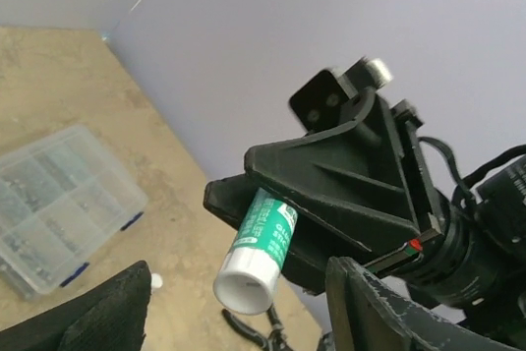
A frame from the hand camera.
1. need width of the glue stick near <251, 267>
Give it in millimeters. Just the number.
17
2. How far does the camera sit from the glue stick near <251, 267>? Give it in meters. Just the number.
0.128
